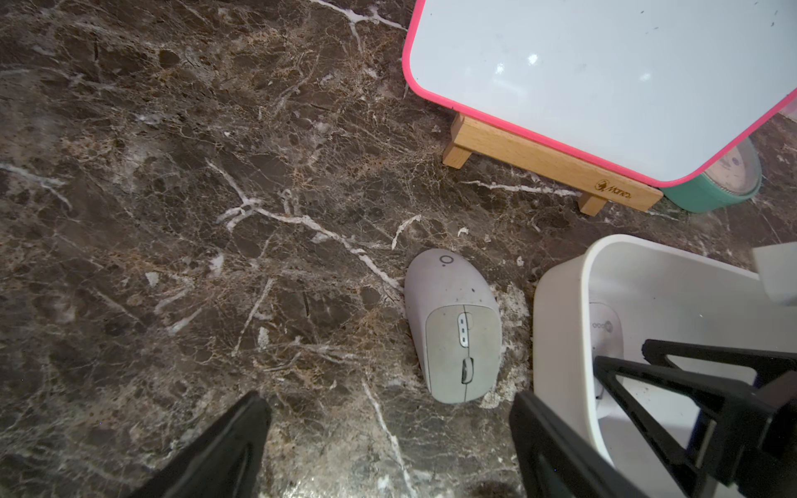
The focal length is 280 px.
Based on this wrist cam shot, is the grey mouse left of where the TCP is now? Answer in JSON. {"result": false}
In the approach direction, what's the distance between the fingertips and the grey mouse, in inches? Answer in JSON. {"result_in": 3.7}
